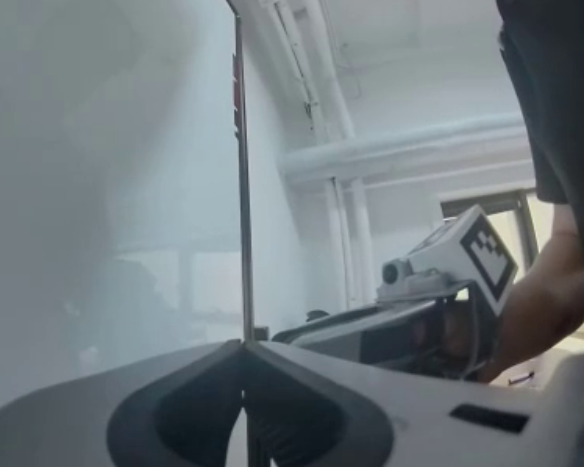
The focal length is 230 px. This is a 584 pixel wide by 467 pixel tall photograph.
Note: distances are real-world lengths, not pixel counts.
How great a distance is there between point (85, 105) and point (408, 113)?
7.356 ft

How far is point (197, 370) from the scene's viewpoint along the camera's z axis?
71 mm

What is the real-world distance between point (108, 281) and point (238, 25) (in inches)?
20.22

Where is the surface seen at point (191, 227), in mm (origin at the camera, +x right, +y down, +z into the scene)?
(-82, -5, 180)

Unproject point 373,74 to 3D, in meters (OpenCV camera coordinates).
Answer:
(0.827, -1.475, 1.969)

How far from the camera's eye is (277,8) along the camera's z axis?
1.131 metres

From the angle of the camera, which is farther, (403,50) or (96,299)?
(403,50)

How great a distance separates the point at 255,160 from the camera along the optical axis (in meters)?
1.252

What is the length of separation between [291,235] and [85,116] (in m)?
1.660

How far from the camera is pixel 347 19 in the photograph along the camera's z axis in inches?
65.56

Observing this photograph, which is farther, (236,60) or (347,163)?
(347,163)

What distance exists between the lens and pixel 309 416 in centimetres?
6.8

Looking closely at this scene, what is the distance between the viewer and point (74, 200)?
0.279 feet

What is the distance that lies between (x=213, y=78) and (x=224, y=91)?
0.090 feet

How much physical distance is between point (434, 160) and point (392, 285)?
66.37 inches

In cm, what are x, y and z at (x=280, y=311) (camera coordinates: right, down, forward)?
(-5.8, 44.5, 131.4)

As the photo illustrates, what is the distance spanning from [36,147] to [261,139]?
4.690 ft

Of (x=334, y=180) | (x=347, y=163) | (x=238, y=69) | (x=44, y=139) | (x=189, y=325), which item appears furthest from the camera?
(x=334, y=180)

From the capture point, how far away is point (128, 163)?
121mm

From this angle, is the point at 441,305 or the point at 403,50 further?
the point at 403,50

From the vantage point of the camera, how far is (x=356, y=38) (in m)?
1.858

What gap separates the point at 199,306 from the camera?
0.582 feet

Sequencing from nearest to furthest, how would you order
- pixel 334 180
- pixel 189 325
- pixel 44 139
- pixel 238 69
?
pixel 44 139 → pixel 189 325 → pixel 238 69 → pixel 334 180
